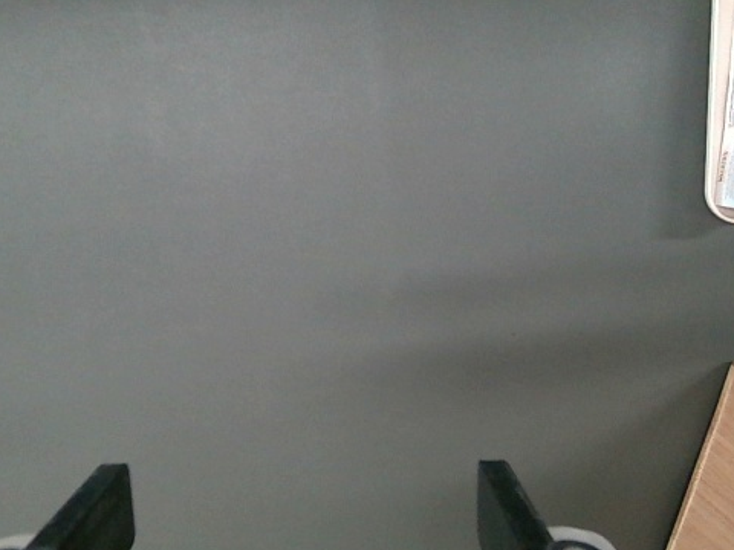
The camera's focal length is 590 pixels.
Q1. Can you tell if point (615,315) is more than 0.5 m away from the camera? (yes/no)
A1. yes

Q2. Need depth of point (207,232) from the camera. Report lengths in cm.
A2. 56.5 cm

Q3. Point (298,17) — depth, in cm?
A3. 52.3 cm

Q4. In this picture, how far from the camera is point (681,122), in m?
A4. 0.551 m

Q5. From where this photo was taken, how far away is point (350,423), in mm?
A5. 616 mm

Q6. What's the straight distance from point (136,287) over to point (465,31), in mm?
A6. 392 mm

